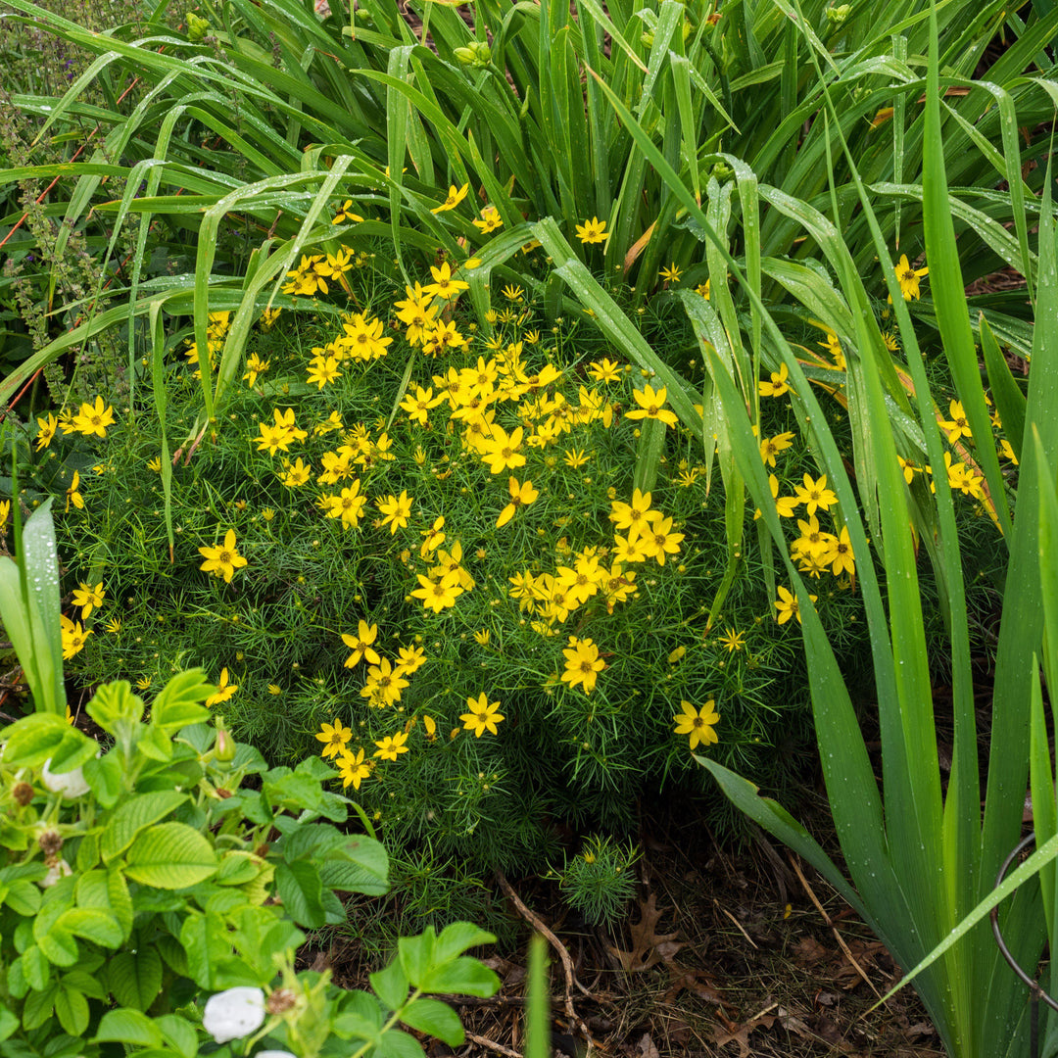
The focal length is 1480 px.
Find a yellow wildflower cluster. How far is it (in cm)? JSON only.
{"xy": [322, 269], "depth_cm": 127.1}
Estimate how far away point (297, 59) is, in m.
1.51
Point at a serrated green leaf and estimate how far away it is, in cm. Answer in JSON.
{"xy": [170, 857], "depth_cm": 75.4}
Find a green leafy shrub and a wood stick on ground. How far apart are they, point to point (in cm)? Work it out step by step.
Green leafy shrub: at (446, 567), depth ≈ 109.6 cm
Wood stick on ground: at (557, 949), depth ≈ 113.8 cm
Gap across the image ≈ 30.6 cm
Depth gap = 113.8 - 109.6 = 4.2 cm
Straight-line distance = √(gap across the image² + depth gap²) = √(30.6² + 4.2²) = 30.9 cm
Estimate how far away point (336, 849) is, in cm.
79.8
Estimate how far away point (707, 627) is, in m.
1.06
